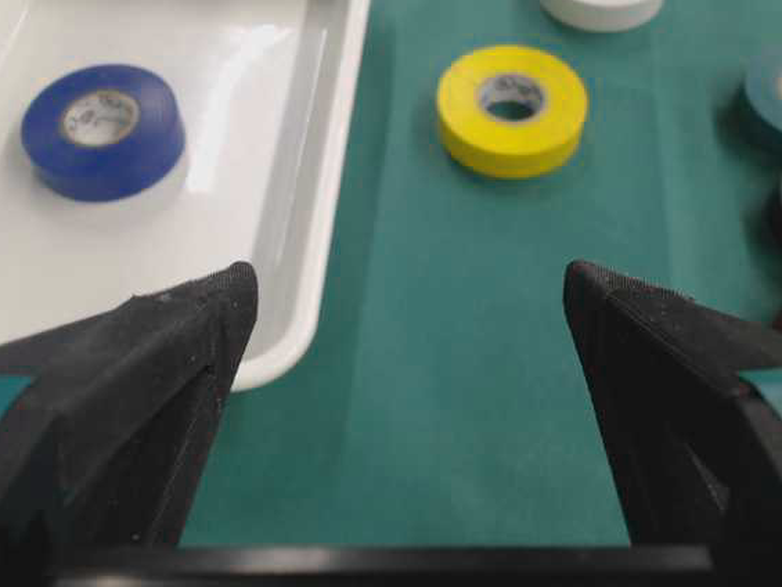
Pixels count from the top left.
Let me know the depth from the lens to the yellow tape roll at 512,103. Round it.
0.46 meters.
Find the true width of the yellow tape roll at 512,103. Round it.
0.07 meters.
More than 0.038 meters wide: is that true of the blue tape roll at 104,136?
Yep.
